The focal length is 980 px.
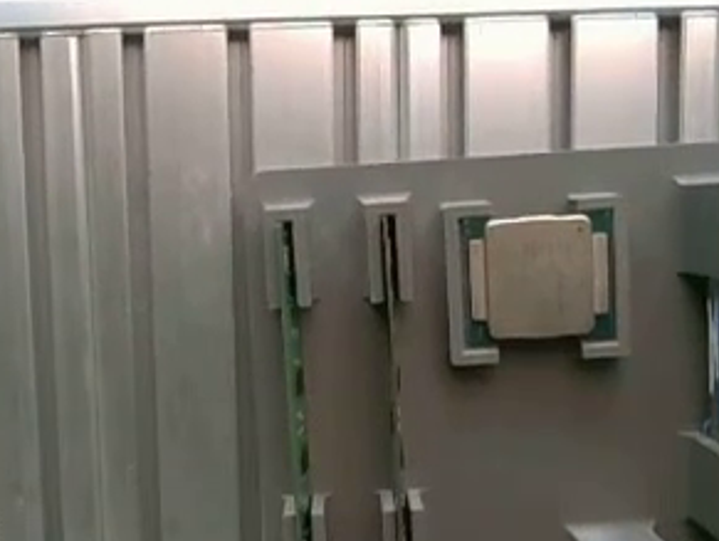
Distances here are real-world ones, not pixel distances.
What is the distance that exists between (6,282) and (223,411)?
9.9cm

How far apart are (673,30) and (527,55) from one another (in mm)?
56

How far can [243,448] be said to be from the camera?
0.375 meters

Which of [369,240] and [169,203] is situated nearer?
[369,240]

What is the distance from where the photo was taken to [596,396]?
1.222ft

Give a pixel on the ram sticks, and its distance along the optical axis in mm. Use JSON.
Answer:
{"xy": [295, 389], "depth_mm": 353}

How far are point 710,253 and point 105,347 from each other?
0.224 metres

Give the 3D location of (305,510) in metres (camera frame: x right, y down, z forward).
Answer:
(-0.020, 0.089, 0.355)

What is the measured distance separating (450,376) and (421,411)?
17 mm

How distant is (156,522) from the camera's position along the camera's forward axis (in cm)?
37.5

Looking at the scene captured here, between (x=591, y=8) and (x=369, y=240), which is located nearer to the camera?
(x=369, y=240)

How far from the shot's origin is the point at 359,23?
1.218 feet

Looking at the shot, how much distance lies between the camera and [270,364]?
371mm

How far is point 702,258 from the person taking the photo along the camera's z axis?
1.158 feet

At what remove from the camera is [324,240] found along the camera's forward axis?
1.200 feet

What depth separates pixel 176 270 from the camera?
0.372m

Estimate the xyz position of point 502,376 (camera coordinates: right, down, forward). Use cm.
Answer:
(5.3, 4.0, 37.0)
